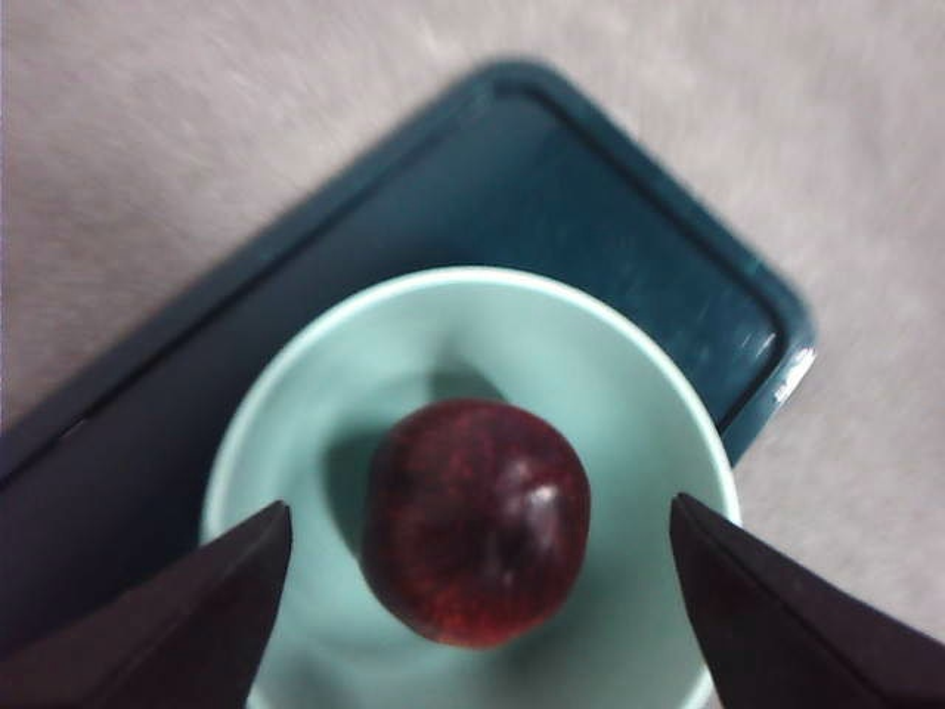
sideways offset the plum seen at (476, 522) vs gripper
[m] left: 0.003
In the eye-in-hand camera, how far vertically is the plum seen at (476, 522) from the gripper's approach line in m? down: 0.016
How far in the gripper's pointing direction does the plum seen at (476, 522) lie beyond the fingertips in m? 0.022
